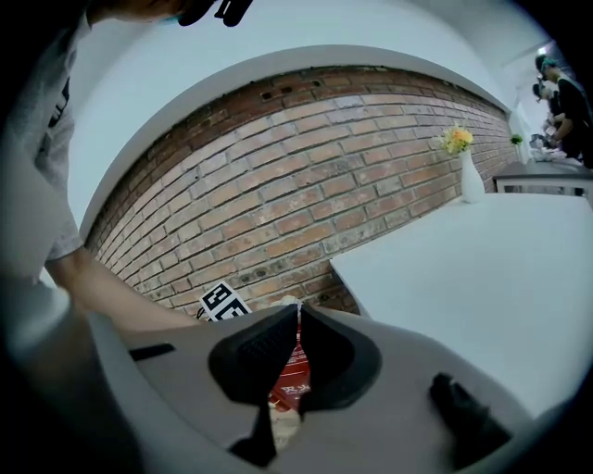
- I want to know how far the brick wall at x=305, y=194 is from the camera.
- Roughly 17.1in
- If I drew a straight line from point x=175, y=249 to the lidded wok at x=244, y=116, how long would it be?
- I can't find the lidded wok in this picture.
